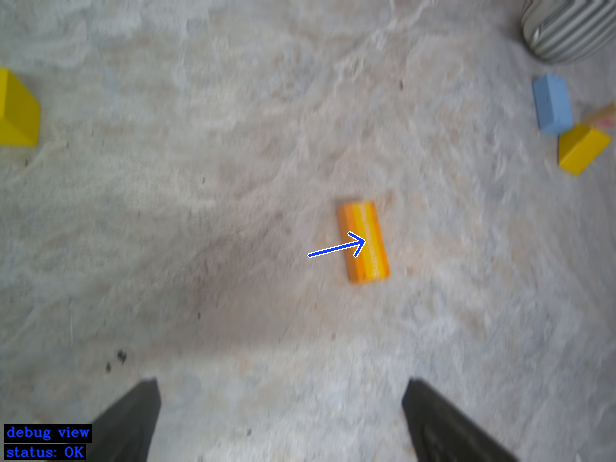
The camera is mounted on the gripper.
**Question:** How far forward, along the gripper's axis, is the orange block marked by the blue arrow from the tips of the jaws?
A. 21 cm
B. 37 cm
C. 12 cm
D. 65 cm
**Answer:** C. 12 cm

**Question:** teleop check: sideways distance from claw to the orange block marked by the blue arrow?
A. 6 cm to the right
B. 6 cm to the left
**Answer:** A. 6 cm to the right

